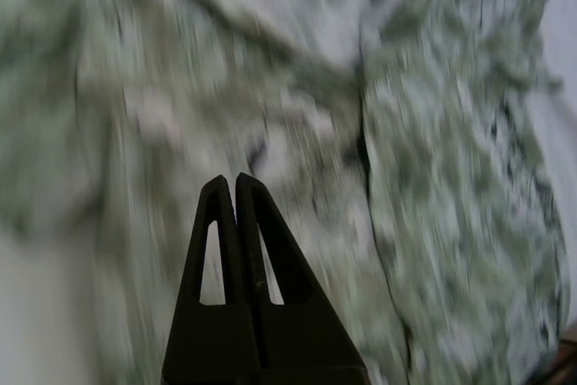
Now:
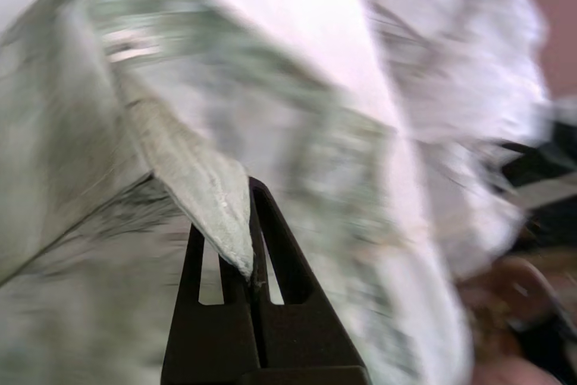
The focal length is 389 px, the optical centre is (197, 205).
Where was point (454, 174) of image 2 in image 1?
out of view
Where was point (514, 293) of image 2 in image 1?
out of view
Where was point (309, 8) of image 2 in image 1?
out of view
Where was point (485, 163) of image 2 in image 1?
out of view
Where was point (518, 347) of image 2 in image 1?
out of view
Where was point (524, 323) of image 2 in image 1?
out of view
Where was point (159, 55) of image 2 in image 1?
out of view
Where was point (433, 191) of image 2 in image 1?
out of view
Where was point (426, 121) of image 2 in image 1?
out of view
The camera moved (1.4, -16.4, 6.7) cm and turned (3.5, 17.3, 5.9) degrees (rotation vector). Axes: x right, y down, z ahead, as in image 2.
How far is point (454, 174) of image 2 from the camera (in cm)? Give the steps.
Match in image 1: out of view, so can't triangulate
Estimated depth: about 95.4 cm
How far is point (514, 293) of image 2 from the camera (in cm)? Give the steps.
Match in image 1: out of view, so can't triangulate
Estimated depth: about 147.7 cm
